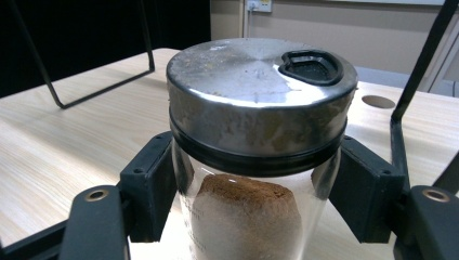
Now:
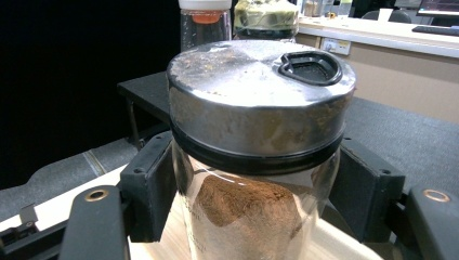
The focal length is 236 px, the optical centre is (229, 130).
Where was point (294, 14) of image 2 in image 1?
out of view
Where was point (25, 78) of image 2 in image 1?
out of view
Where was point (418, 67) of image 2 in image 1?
[330, 15]
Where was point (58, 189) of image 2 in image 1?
out of view
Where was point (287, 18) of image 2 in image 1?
out of view
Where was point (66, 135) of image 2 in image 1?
out of view
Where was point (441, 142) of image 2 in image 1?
out of view
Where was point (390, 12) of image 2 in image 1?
out of view
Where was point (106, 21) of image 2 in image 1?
out of view
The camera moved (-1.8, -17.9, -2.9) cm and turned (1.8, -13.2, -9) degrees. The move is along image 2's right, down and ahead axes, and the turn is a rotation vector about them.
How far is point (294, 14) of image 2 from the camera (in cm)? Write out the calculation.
In image 1: out of view, so can't triangulate
Estimated depth ≈ 18.9 cm
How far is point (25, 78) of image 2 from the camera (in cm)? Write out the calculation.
In image 1: out of view, so can't triangulate
Estimated depth ≈ 84.2 cm
